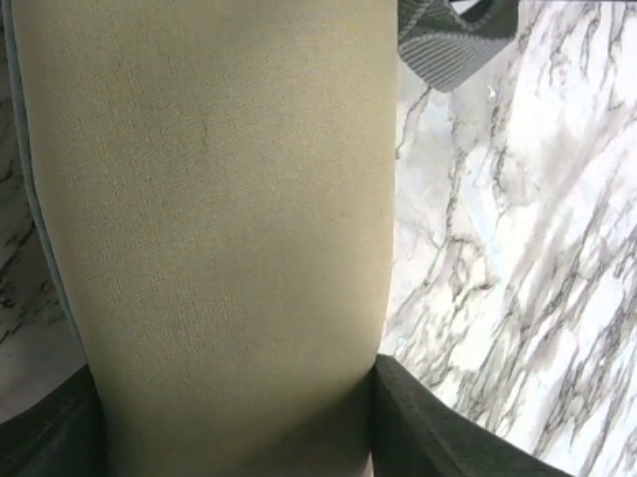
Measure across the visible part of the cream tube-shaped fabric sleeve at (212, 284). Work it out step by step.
True span ≈ 6.1 cm
Edge pixels: (63, 284), (387, 284)
Apparent span = 387 - 63 = 324 px
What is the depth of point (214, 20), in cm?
9.7
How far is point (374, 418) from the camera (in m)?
0.130
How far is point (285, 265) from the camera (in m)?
0.112
